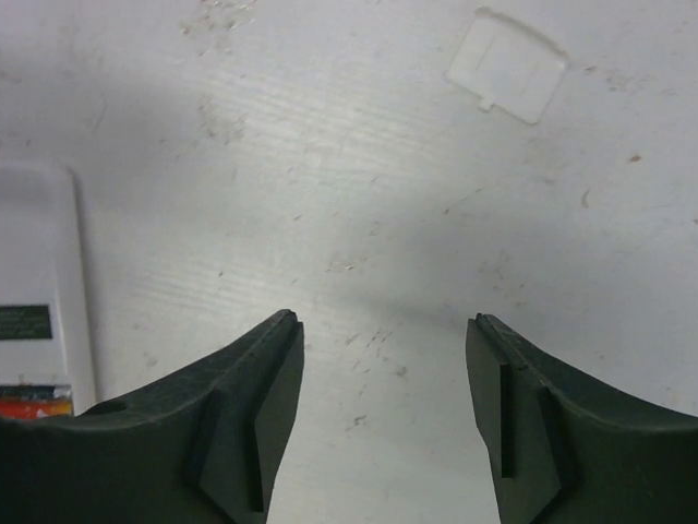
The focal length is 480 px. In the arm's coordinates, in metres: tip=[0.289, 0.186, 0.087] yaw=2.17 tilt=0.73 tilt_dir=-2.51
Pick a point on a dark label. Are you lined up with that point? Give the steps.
Dark label: at (3, 322)
Going straight down, the gripper lands at: (391, 275)
Error right in the image: about -0.180 m
Error up in the image: about -0.020 m
Image right, in the arm's axes = (cos(yaw), sin(yaw)) = (cos(2.17), sin(2.17)) = (-0.564, 0.826)
Image up, in the arm's axes = (-sin(yaw), cos(yaw)) = (-0.826, -0.564)
Move = error right * image right + error up * image up = -0.180 * (-0.564, 0.826) + (-0.020) * (-0.826, -0.564) = (0.118, -0.137) m
Goal = tip + move = (0.289, 0.186) + (0.118, -0.137) = (0.407, 0.049) m
Length of the move = sqrt(0.118^2 + (-0.137)^2) = 0.181 m
Lined up (within 0.02 m)? 0.181 >= 0.02, so no
